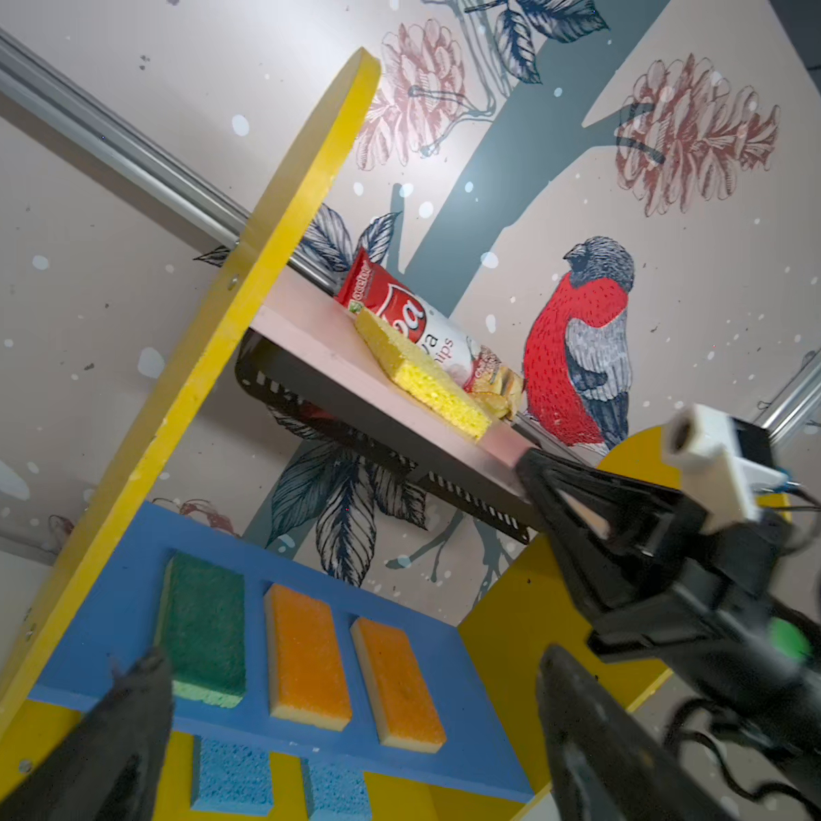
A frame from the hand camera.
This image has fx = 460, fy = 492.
In the frame, the green sponge @ (201, 611) relative to the yellow sponge @ (406, 363) is on the left.
The vertical direction in the picture that takes the yellow sponge @ (406, 363) to the green sponge @ (201, 611) is down.
